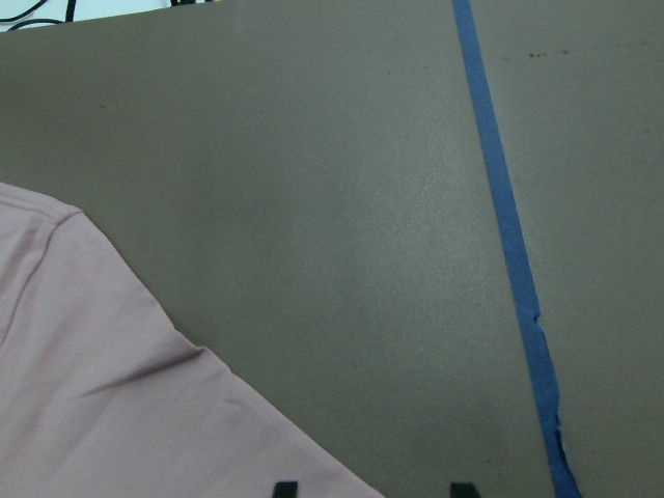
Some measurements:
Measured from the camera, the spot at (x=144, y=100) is 0.281m away.
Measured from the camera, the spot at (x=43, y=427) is 0.205m away.
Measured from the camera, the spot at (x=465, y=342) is 0.202m away.
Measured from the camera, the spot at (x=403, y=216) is 0.231m away.
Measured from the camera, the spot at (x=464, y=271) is 0.216m away.
